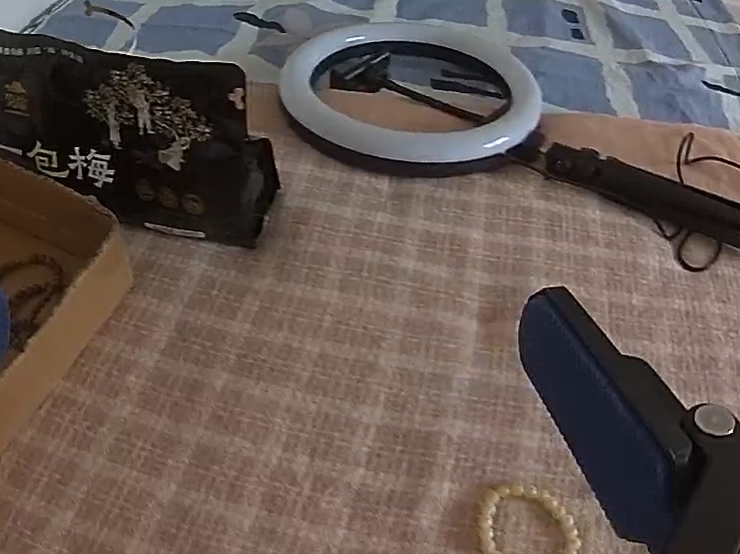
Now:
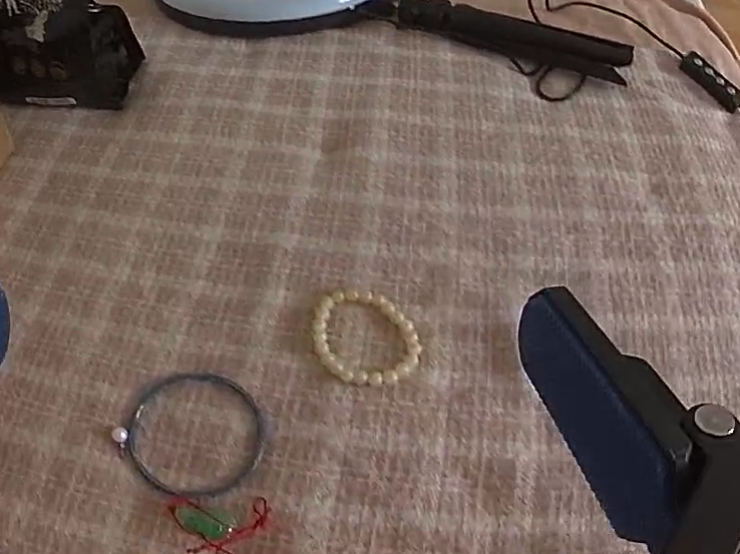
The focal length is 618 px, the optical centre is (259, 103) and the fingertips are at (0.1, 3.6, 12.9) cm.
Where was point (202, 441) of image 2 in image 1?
out of view
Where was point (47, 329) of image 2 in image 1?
[187, 513]
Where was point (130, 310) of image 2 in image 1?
[284, 498]
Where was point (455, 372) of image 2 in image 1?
out of view
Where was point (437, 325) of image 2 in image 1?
[594, 517]
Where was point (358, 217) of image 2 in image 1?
[521, 403]
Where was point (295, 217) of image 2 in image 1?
[458, 401]
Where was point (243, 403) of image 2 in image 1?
out of view
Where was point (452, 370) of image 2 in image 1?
out of view
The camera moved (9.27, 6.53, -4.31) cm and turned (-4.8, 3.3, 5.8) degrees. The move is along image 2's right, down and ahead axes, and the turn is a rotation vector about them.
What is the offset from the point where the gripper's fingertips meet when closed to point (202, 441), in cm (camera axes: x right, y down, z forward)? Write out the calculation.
Match in image 1: out of view, so can't triangulate
Depth: about 28.0 cm
Right of the camera: about -2.9 cm
Down from the camera: about 17.2 cm
Offset = (right, down, depth) - fingertips = (-2.9, 17.2, 28.0) - (0.1, 3.6, 12.9) = (-3.0, 13.6, 15.1) cm
Between the fingers? no
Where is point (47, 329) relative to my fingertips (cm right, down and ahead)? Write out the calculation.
Match in image 1: (187, 513)
Lens distortion: too large to triangulate
Depth: about 33.6 cm
Right of the camera: about -12.6 cm
Down from the camera: about 13.4 cm
Offset = (right, down, depth) - fingertips = (-12.6, 13.4, 33.6) - (0.1, 3.6, 12.9) = (-12.7, 9.8, 20.7) cm
Between the fingers? no
